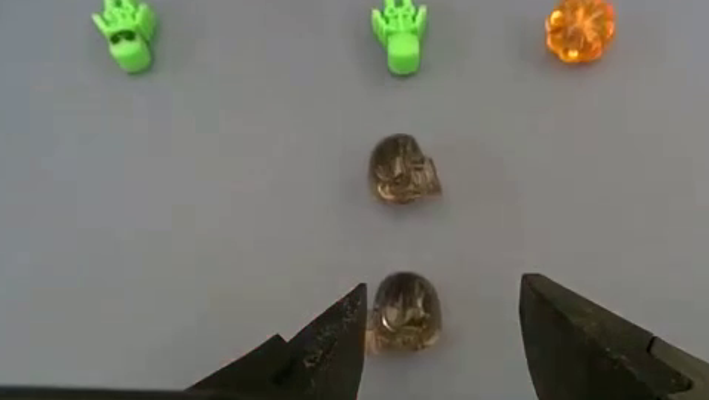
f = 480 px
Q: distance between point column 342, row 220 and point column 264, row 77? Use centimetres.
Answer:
About 6.4cm.
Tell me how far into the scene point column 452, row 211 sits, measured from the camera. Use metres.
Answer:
Point column 452, row 211 sits about 0.150m away.
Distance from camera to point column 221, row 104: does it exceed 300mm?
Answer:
No
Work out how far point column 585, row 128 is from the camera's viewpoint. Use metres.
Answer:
It's 0.158m away.
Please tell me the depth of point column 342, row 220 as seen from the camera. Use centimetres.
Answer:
It's roughly 15.2cm from the lens.
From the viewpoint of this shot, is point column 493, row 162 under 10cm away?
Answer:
No
